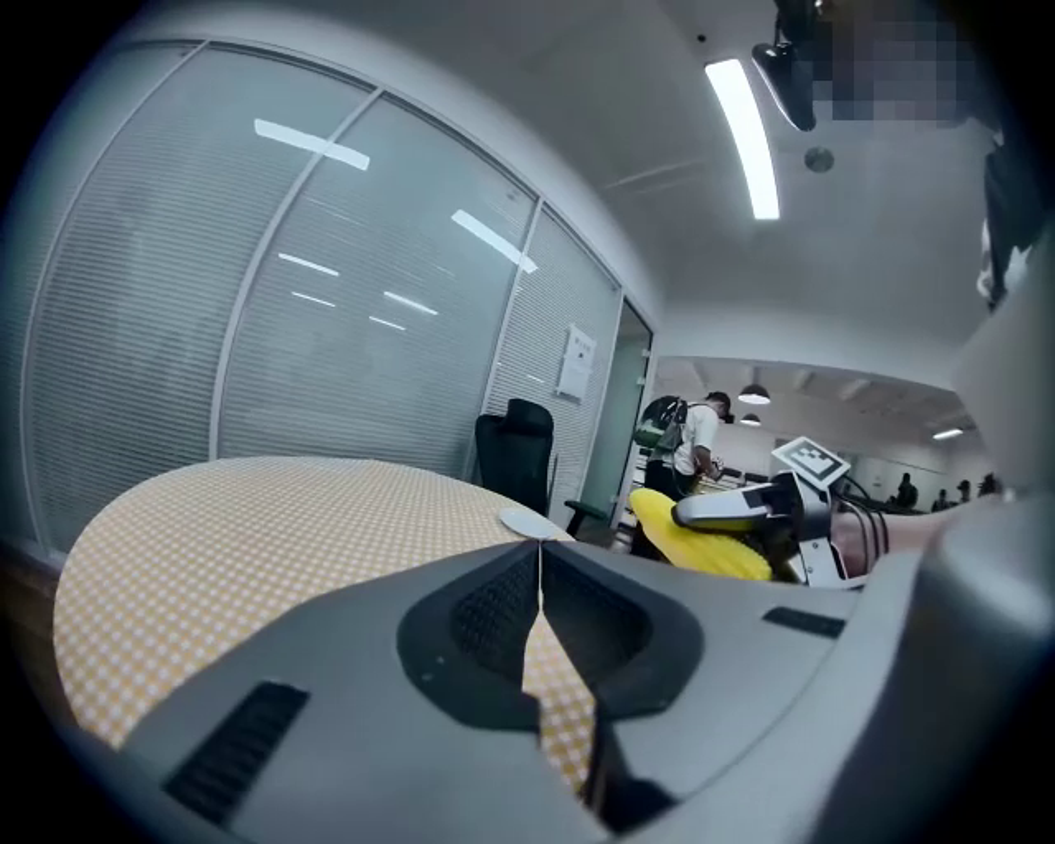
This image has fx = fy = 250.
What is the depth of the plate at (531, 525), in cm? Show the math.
True size ~ 16.4 cm
Edges: (500, 516), (559, 531)
Size in pixels = sqrt((559 - 500)**2 + (531 - 516)**2) = 61 px
Depth = focal length * true size / size in pixels = 250 * 16.4 / 61 = 67.2 cm
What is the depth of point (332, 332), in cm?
74.5
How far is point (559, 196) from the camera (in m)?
1.368
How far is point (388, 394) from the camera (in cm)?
93.8
